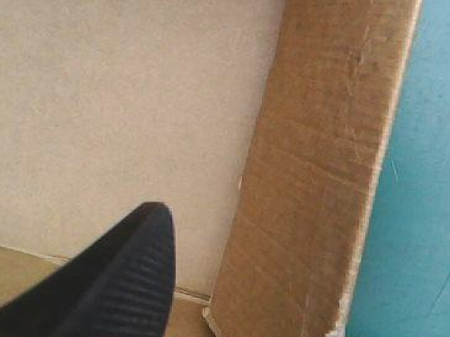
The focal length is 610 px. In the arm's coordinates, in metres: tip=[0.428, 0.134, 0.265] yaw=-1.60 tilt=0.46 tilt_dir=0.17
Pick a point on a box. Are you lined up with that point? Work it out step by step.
Box: at (177, 30)
Spot straight below the gripper: (349, 186)
Offset right in the picture: about -0.087 m
Offset up in the picture: about 0.076 m
Picture right, in the arm's axes = (cos(yaw), sin(yaw)) = (cos(-1.60), sin(-1.60)) = (-0.029, -1.000)
Picture up, in the arm's axes = (-sin(yaw), cos(yaw)) = (1.000, -0.029)
Move = offset right * picture right + offset up * picture up = -0.087 * (-0.029, -1.000) + 0.076 * (1.000, -0.029) = (0.079, 0.085) m
Goal = tip + move = (0.428, 0.134) + (0.079, 0.085) = (0.507, 0.219) m
Distance to move = sqrt(0.079^2 + 0.085^2) = 0.116 m
Lined up (within 0.02 m)? 0.116 >= 0.02, so no
